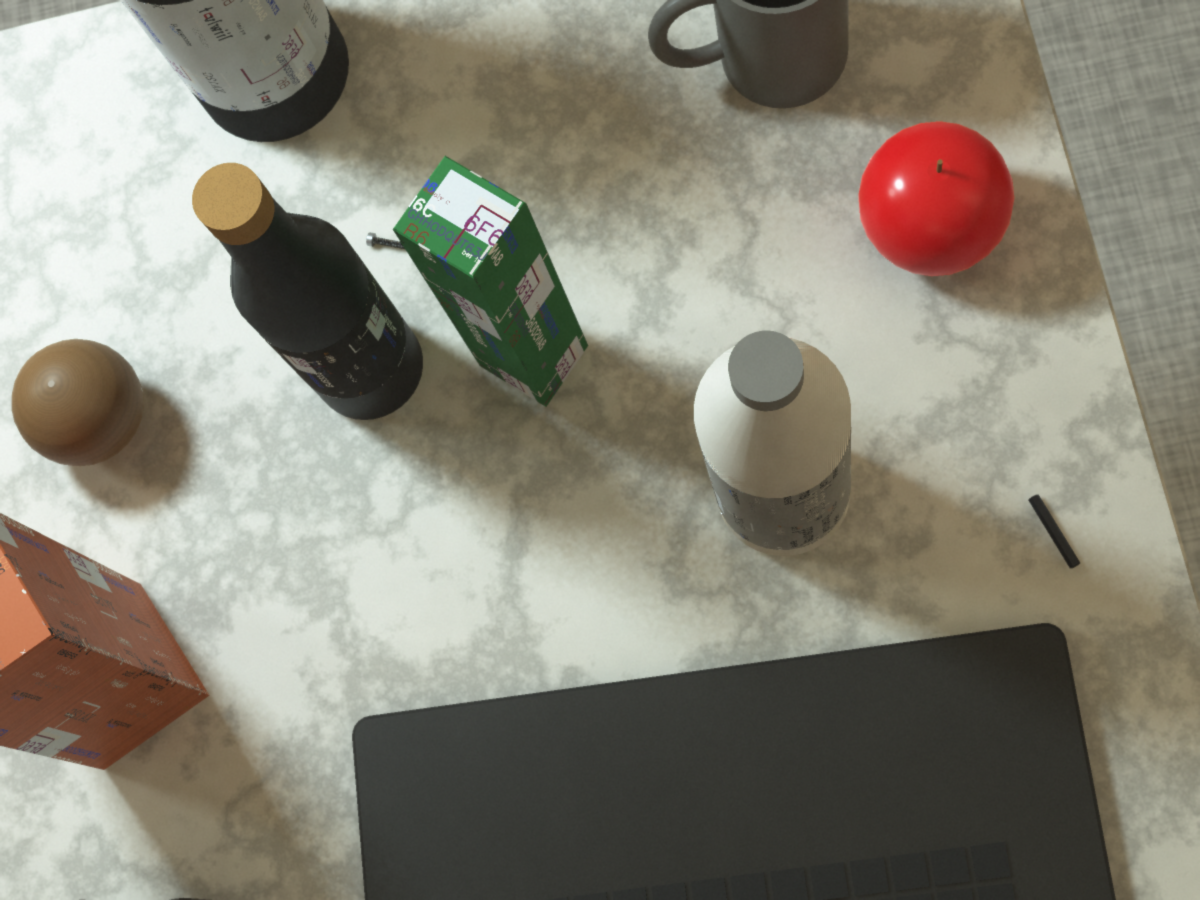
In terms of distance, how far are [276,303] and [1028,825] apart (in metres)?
0.424

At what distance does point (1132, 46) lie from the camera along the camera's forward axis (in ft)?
6.270

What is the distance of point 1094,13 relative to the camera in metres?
1.926

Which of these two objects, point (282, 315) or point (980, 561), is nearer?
point (282, 315)

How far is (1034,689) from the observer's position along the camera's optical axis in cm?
87.0

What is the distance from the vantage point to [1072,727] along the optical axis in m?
0.863

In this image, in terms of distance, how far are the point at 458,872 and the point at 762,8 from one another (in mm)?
444

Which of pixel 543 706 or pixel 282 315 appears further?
pixel 543 706

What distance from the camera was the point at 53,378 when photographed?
3.017 ft

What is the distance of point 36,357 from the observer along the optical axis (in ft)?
3.059

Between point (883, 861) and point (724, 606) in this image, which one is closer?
point (883, 861)

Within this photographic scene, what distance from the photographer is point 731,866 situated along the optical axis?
2.843ft

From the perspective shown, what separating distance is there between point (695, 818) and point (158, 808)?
0.275m

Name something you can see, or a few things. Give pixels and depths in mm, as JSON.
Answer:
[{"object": "mug", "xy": [765, 46], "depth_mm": 912}]

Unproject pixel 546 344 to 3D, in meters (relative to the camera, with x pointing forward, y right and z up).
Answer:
(0.896, -0.026, 0.052)

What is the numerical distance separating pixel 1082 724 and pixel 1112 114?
3.861 ft

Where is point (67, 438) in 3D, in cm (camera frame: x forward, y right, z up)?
(92.4, -27.1, 0.6)

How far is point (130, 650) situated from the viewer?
847 millimetres
